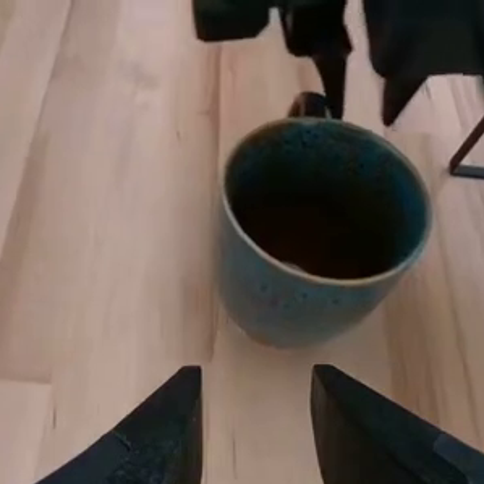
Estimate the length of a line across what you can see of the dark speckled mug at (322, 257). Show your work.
Actual size ≈ 11.7 cm
Edge pixels: (319, 342), (329, 120)
Size in the image = √((329 − 319)² + (342 − 120)²) = 222 px
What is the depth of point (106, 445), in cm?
7.0
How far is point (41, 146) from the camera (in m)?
0.386
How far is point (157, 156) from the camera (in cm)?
39.3
